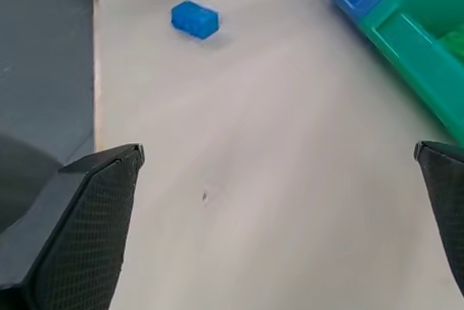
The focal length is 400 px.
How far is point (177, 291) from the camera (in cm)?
17.3
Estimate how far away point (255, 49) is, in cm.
30.5
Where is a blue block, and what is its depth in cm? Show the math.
Position in the image: (195, 19)
Edge pixels: (172, 10), (218, 29)
Size in the image = √((218 − 172)² + (29 − 10)²) = 50 px
Physical size ≈ 3.6 cm
Distance from the camera = focal length × physical size / size in the image = 400 × 3.6 / 50 = 28.8 cm
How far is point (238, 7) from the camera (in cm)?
34.5
